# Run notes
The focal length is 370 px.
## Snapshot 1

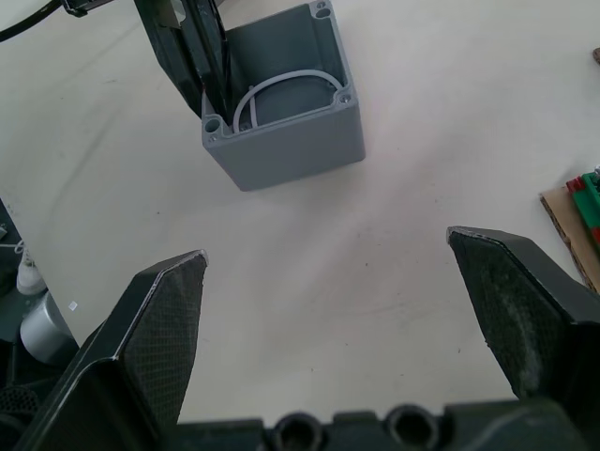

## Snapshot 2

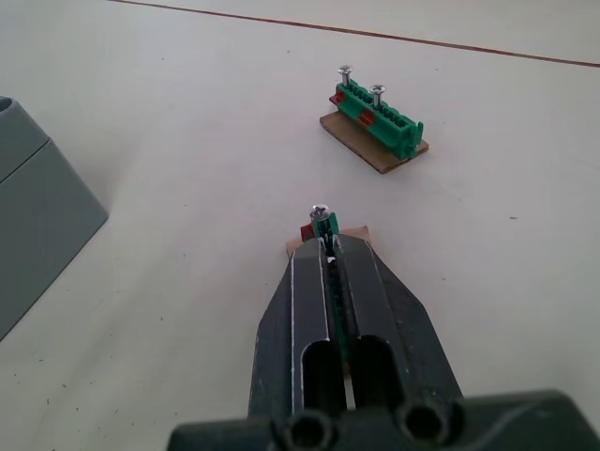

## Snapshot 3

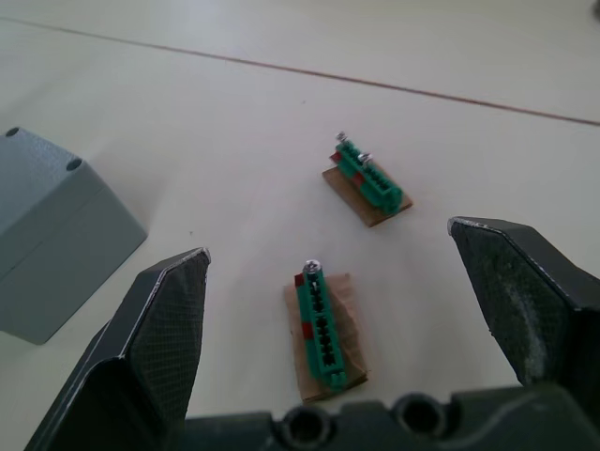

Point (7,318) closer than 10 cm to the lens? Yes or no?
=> no
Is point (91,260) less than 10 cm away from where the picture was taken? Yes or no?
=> no
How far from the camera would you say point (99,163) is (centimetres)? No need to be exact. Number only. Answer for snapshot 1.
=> 23
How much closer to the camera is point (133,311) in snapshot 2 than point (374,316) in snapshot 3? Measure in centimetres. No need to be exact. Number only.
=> 2
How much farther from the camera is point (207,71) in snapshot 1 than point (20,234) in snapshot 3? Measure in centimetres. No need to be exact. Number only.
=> 3
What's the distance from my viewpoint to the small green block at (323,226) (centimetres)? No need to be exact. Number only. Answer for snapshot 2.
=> 11
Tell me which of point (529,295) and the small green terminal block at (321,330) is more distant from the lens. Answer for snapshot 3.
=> small green terminal block at (321,330)
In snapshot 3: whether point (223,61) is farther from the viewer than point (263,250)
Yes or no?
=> yes
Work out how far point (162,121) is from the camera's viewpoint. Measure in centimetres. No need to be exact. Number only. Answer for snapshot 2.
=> 17
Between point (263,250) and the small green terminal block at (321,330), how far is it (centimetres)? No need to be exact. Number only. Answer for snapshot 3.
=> 5
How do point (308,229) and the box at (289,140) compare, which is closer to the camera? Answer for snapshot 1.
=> box at (289,140)
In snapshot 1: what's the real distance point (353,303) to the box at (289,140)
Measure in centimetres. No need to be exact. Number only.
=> 8
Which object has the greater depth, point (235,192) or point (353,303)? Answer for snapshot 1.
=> point (235,192)
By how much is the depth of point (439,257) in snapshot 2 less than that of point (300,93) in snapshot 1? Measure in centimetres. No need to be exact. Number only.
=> 8
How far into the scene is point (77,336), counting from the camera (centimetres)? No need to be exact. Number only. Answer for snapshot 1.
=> 19
